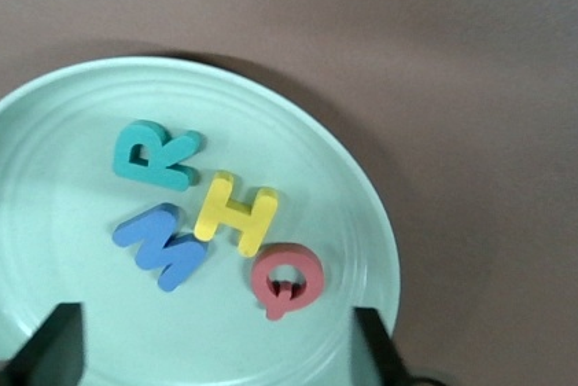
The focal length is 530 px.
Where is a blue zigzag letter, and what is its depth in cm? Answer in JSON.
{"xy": [181, 256], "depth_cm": 23.9}
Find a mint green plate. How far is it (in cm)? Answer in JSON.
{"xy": [194, 374], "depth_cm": 26.8}
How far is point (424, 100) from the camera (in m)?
0.214
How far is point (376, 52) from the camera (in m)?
0.209
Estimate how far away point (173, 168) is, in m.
0.225
